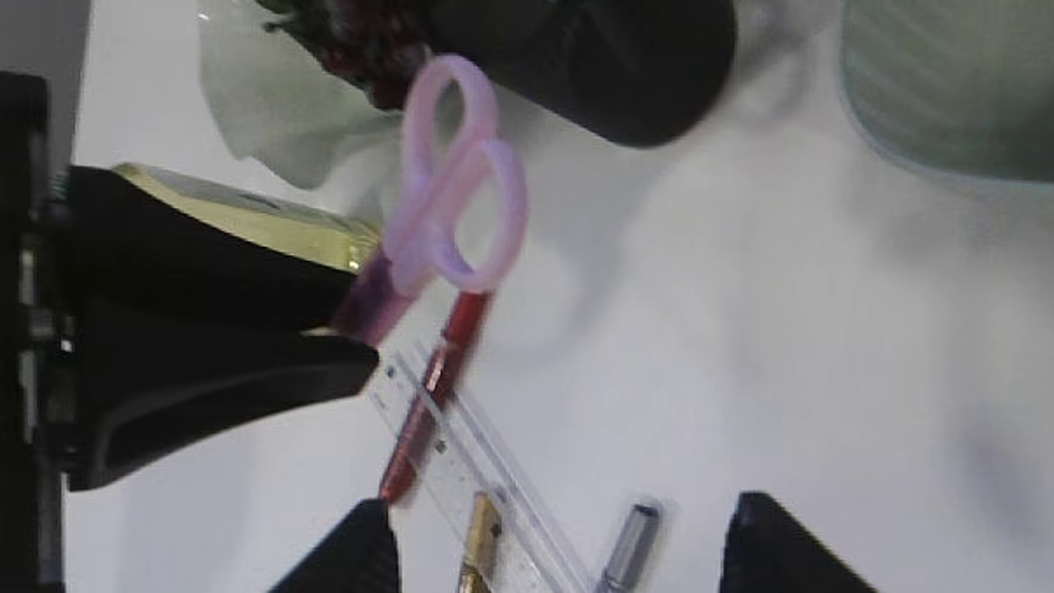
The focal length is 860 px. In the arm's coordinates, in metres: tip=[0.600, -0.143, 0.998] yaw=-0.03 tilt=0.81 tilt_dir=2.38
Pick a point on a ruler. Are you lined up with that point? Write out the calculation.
Ruler: pixel (499, 513)
Going straight down, the gripper lands at: (927, 454)
Error right in the image: about -0.191 m
Error up in the image: about -0.033 m
Image right, in the arm's axes = (cos(yaw), sin(yaw)) = (cos(-0.03), sin(-0.03)) = (1.000, -0.030)
Image up, in the arm's axes = (-sin(yaw), cos(yaw)) = (0.030, 1.000)
Move = error right * image right + error up * image up = -0.191 * (1.000, -0.030) + (-0.033) * (0.030, 1.000) = (-0.192, -0.027) m
Goal = tip + move = (0.600, -0.143) + (-0.192, -0.027) = (0.408, -0.170) m
Length of the move = sqrt((-0.192)^2 + (-0.027)^2) = 0.194 m
Lined up (within 0.02 m)? 0.194 >= 0.02, so no
